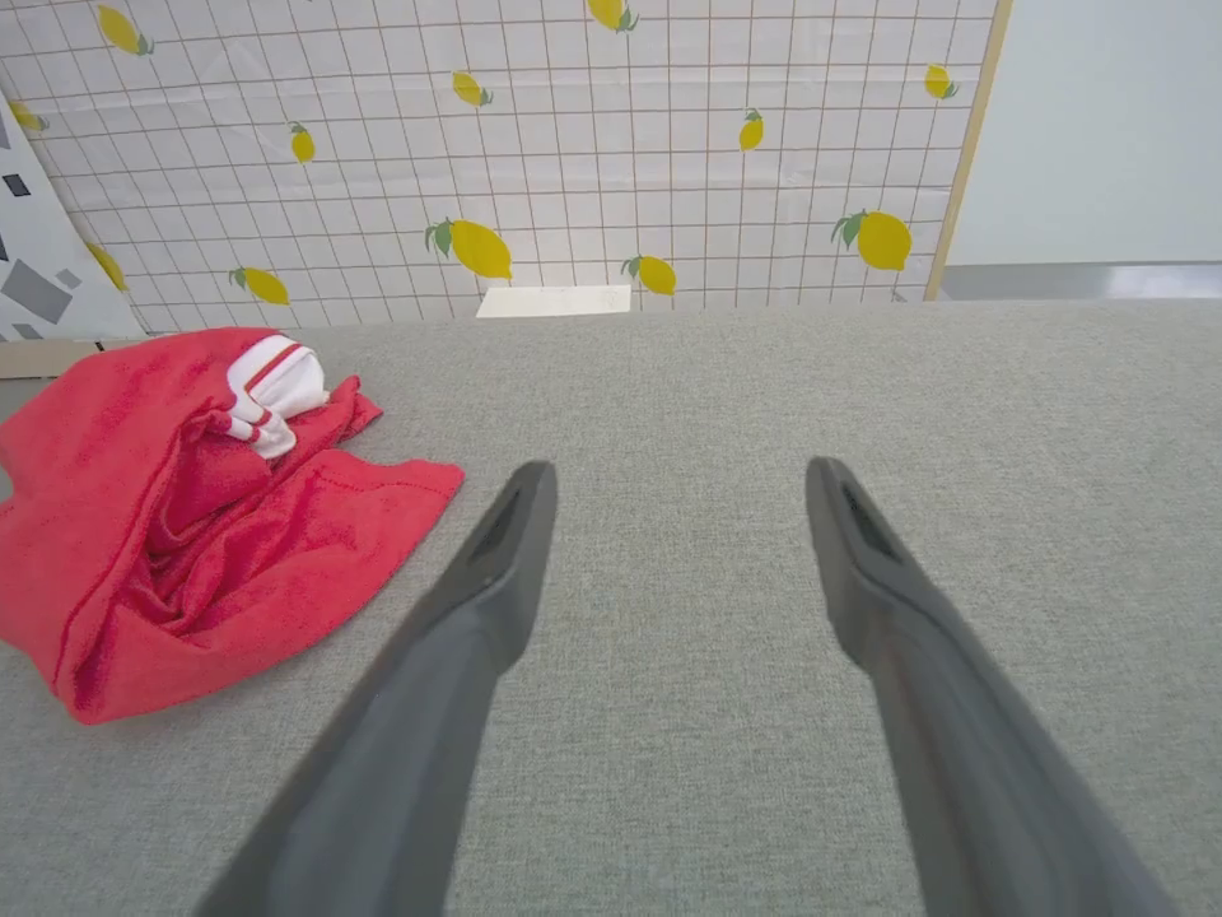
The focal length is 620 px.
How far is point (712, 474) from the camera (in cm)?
28.9
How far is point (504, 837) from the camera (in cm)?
18.1
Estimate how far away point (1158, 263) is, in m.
1.146
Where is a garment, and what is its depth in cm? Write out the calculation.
Position in the image: (195, 536)
Edges: (32, 657), (323, 381)
Apparent size = √((323 - 32)² + (657 - 381)²) = 401 px
Real size ≈ 15.8 cm
Distance = focal length × real size / apparent size = 620 × 15.8 / 401 = 24.4 cm
